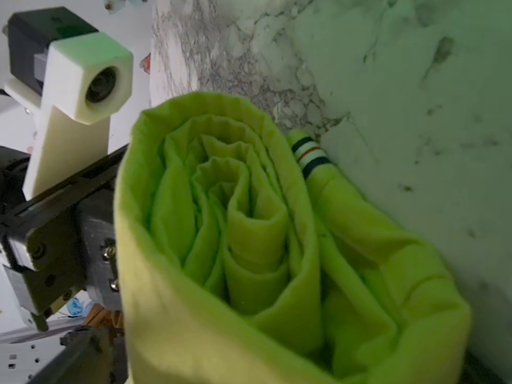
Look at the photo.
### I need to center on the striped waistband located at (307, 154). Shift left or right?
Should be right.

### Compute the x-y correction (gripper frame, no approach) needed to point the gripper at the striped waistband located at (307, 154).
You'd move 2 cm right and 3 cm up.

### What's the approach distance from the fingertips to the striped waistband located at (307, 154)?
Approx. 6 cm.

